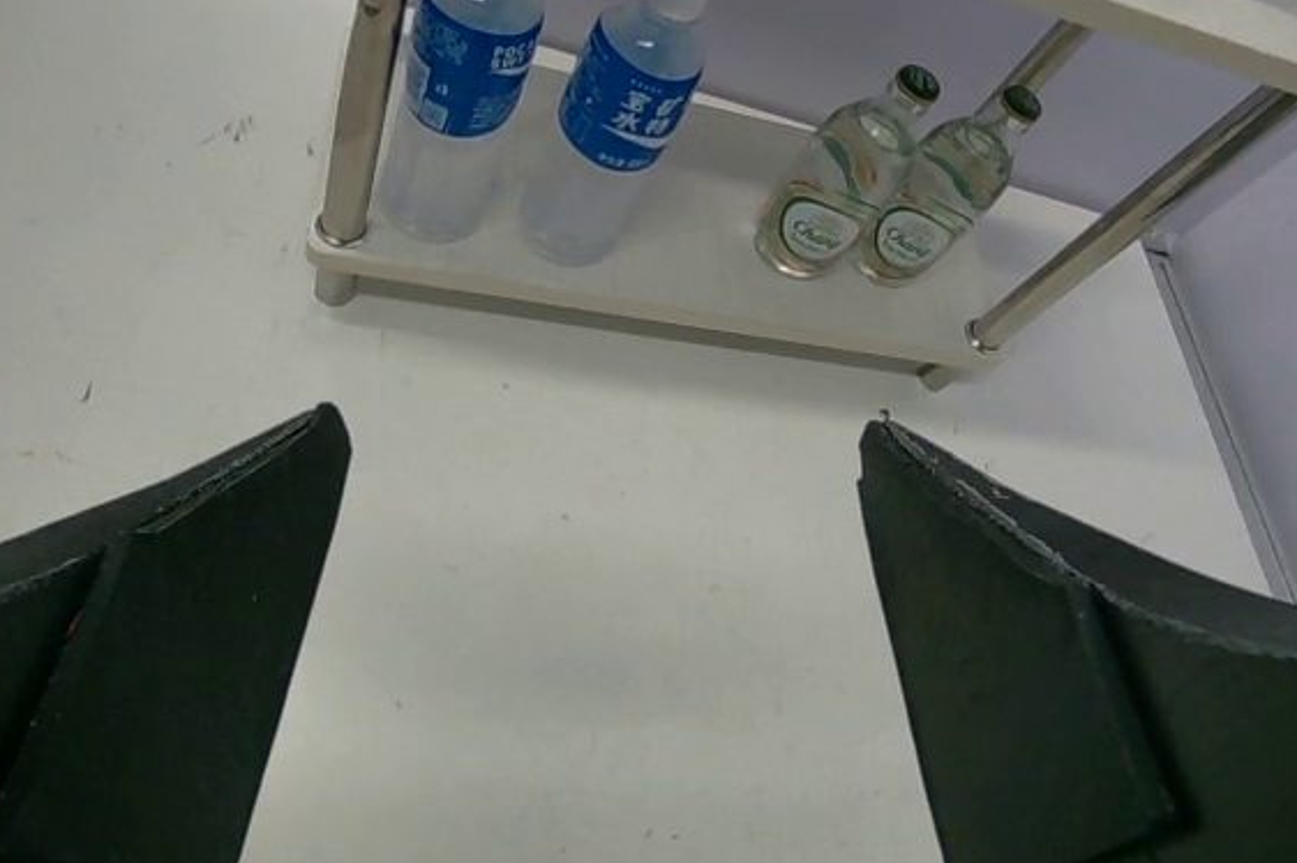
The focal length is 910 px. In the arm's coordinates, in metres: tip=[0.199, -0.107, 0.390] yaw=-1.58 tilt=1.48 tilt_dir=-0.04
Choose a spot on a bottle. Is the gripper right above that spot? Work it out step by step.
Bottle: pixel (642, 61)
Going straight down, the gripper lands at: (335, 766)
Error right in the image ≈ 0.065 m
Error up in the image ≈ 0.291 m
Image right, in the arm's axes = (cos(yaw), sin(yaw)) = (cos(-1.58), sin(-1.58)) = (-0.009, -1.000)
Image up, in the arm's axes = (-sin(yaw), cos(yaw)) = (1.000, -0.009)
Move = error right * image right + error up * image up = 0.065 * (-0.009, -1.000) + 0.291 * (1.000, -0.009) = (0.290, -0.068) m
Target = tip + move = (0.199, -0.107) + (0.290, -0.068) = (0.489, -0.175) m
Distance to move = sqrt(0.290^2 + (-0.068)^2) = 0.298 m
Lined up (within 0.02 m)? 0.298 >= 0.02, so no
